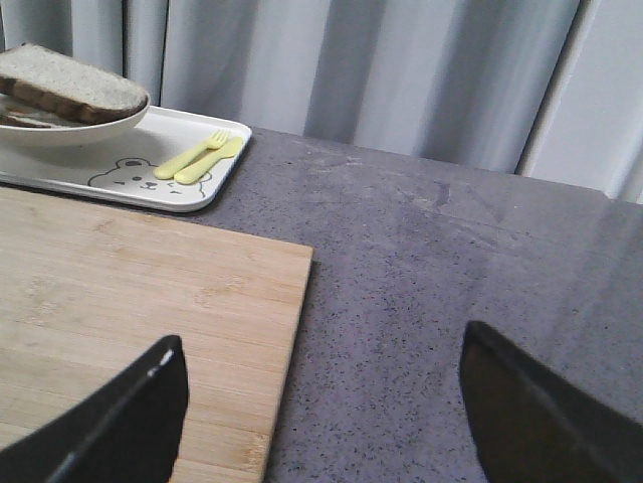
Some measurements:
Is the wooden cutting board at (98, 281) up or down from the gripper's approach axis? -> You'd move down.
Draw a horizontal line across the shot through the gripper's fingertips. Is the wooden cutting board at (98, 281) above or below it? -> The wooden cutting board at (98, 281) appears above the gripper's fingertips in the shot.
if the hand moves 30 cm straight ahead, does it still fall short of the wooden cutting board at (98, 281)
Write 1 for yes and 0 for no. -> 0
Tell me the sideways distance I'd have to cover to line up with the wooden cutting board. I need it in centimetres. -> 16.1 cm left, roughly.
